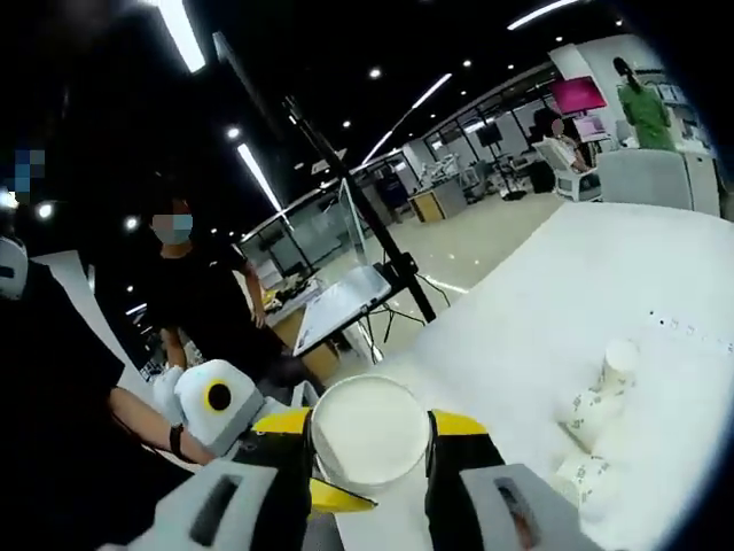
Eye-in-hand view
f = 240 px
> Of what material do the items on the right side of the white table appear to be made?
They appear to be made of paper.
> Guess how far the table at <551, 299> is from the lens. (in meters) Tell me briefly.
The distance from the camera to the table at <551, 299> is 0.41 m.
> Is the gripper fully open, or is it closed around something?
The gripper is closed around a round, pale object resembling a cup.
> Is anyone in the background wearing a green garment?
Yes, a person in the background is wearing a green garment.
